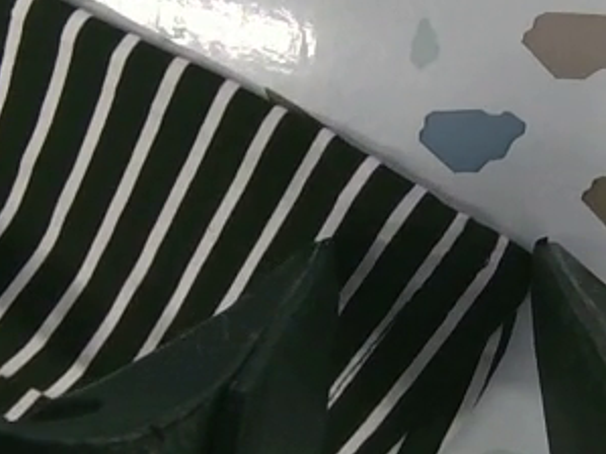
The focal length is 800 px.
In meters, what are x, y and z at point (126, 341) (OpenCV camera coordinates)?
(-0.035, 0.023, 0.171)

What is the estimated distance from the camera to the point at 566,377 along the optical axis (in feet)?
0.33

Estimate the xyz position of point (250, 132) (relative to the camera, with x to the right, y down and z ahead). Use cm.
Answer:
(-0.9, -1.7, 14.9)

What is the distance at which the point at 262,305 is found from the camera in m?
0.11

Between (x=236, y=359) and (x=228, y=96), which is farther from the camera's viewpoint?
(x=228, y=96)

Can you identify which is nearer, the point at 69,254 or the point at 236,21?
the point at 236,21

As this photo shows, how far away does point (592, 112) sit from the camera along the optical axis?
0.433ft

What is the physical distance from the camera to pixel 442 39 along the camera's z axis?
135 mm

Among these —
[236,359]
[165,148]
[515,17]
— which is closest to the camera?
[236,359]

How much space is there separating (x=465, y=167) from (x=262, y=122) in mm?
38

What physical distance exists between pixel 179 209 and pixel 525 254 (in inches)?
2.61

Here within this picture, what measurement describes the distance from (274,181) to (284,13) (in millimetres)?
31

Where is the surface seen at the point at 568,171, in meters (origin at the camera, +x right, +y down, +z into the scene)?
(0.047, -0.010, 0.138)

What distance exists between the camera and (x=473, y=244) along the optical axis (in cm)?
14.6

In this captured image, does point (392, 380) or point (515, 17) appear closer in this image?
point (515, 17)

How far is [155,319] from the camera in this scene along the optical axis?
0.17 meters

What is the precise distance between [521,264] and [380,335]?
0.102ft

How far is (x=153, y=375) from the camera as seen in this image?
0.09 metres

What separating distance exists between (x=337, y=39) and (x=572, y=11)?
4.1cm

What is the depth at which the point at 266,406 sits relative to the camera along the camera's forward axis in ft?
0.29

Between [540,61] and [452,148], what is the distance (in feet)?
0.07

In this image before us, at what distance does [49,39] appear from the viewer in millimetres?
154

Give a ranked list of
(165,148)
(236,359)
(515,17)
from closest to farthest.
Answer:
(236,359)
(515,17)
(165,148)
